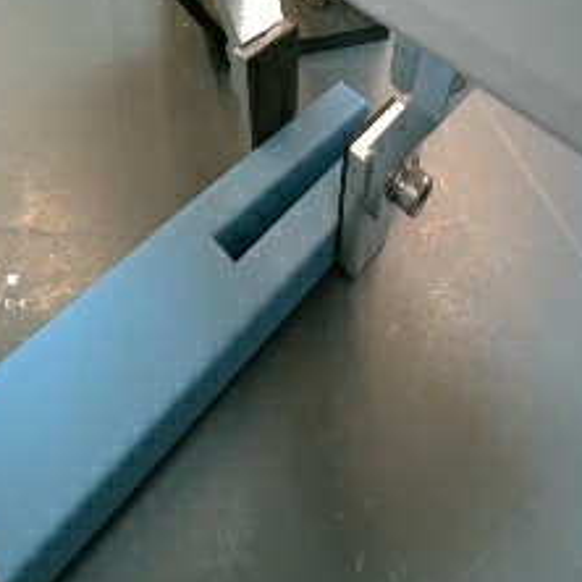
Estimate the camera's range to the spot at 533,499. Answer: Approximately 107 mm
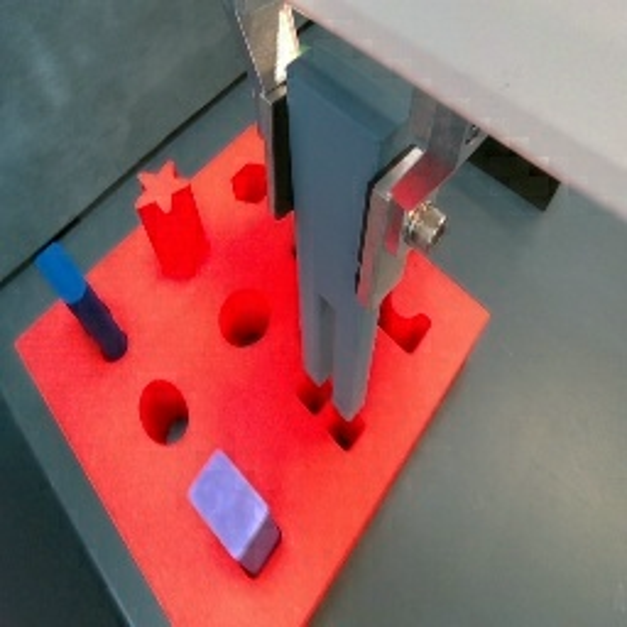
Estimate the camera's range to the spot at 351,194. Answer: Approximately 123 mm
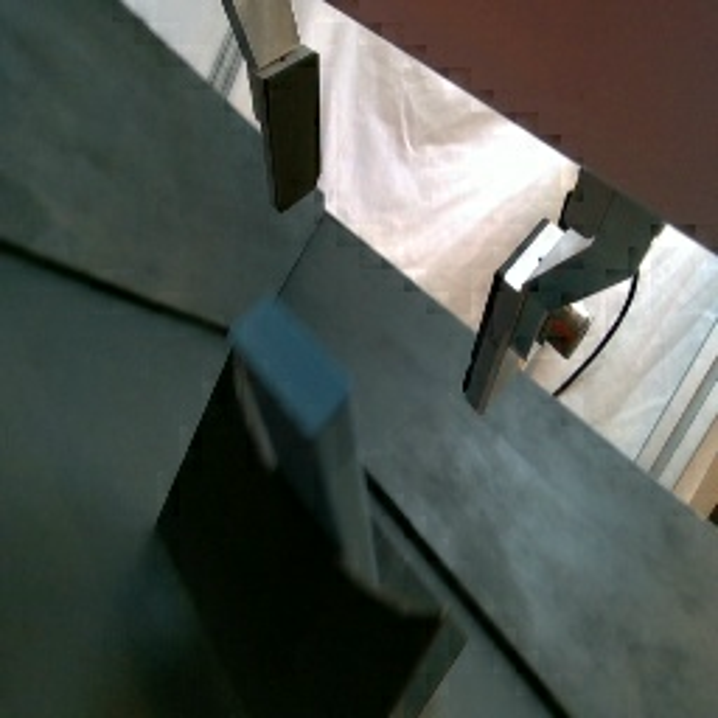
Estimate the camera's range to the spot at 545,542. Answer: Approximately 369 mm
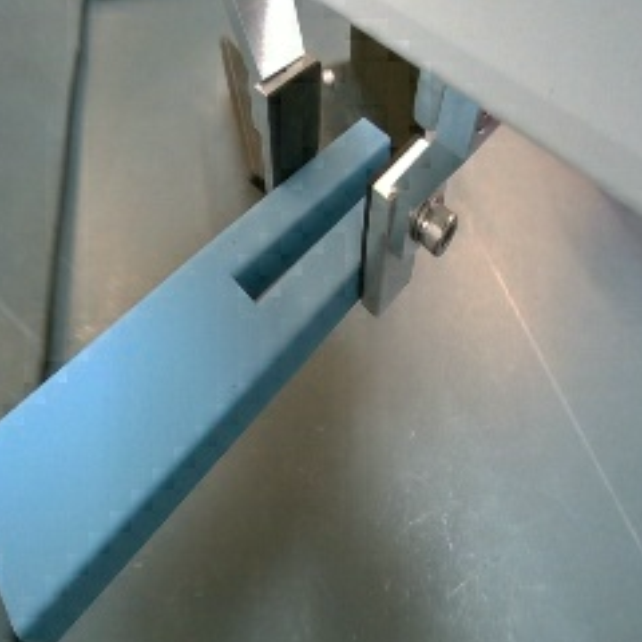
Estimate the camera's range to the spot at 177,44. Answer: Approximately 366 mm
